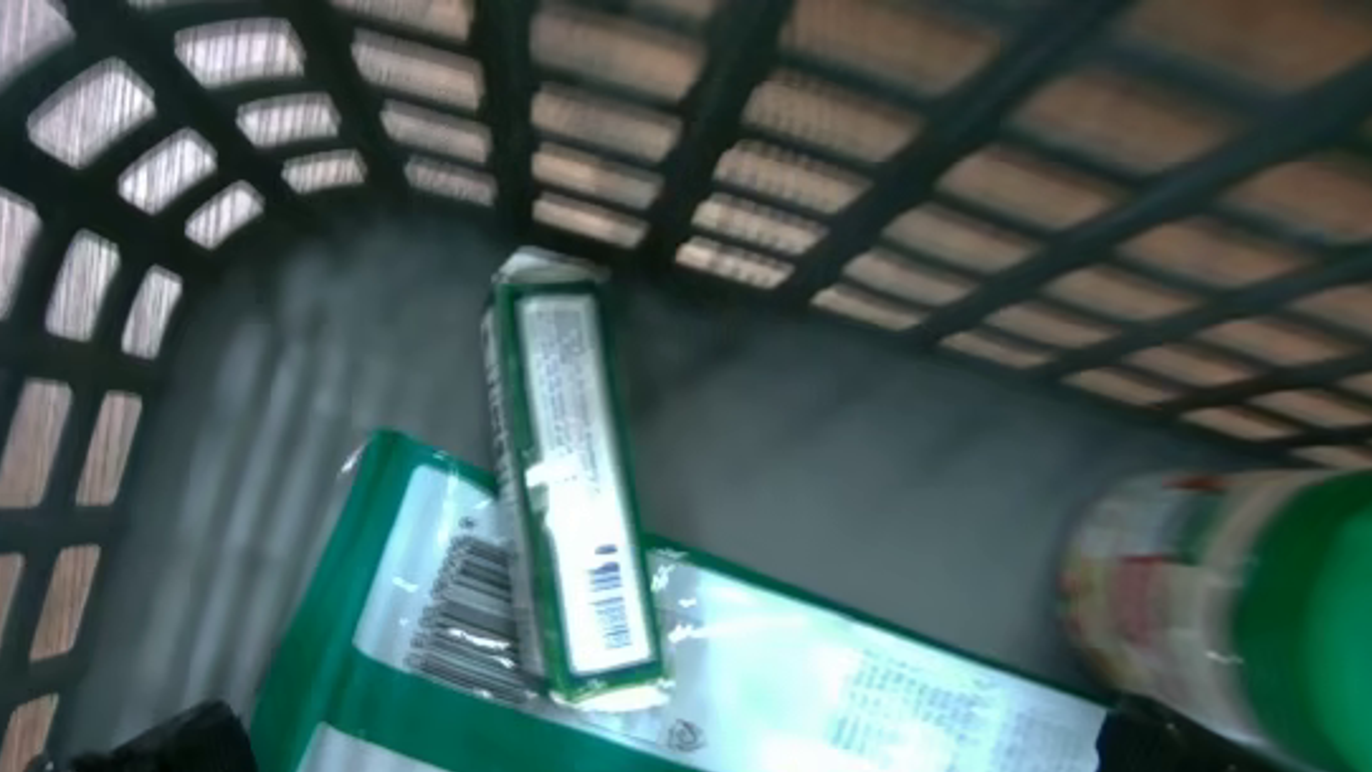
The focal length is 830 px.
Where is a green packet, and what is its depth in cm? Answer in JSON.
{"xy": [588, 634], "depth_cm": 17.5}
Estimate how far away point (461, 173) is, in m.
0.180
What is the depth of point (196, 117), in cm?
15.2
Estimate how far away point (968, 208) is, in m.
0.143
